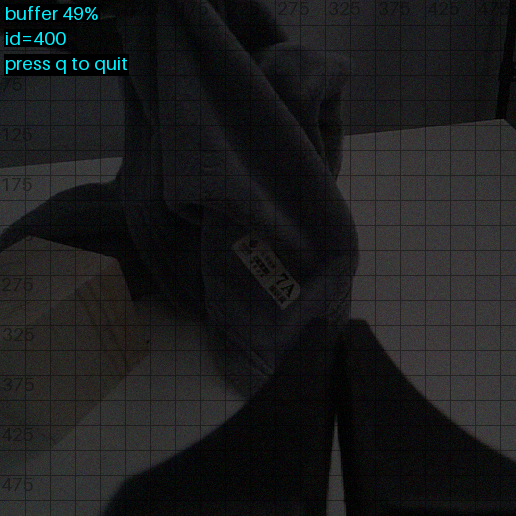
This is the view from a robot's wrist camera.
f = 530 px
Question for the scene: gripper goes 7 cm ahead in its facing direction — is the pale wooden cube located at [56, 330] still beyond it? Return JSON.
{"result": true}

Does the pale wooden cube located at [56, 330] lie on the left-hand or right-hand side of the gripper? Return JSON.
{"result": "left"}

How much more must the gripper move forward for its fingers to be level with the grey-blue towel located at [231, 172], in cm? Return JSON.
{"result_cm": 18.8}

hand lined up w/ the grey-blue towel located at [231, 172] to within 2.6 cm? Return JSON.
{"result": false}

